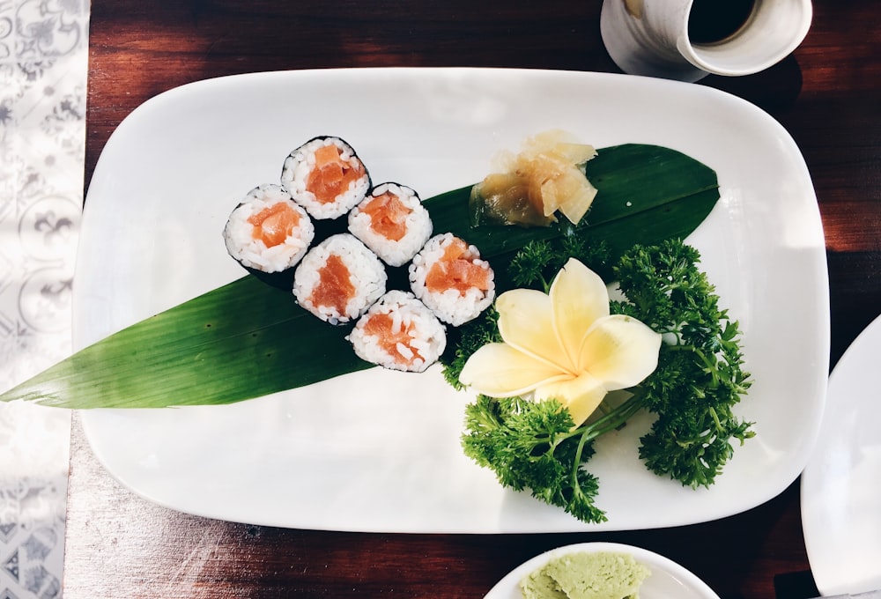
The salmon sushi roll at pixel (x=268, y=231) has a width of 31 millimetres.
From one end to the other, the flower petal at pixel (x=506, y=372) is roughly 33 millimetres.
The true width of the parsley sprig at pixel (x=667, y=392) is 92 millimetres.
At full length, the white rectangular plate measures close to 262 millimetres.
The flower petal at pixel (x=506, y=372) sits 240 millimetres from the camera.
The estimated depth of the salmon sushi roll at pixel (x=268, y=231) from the camera is 255 millimetres.
The z-distance from the camera to the white rectangular plate is 267 millimetres.
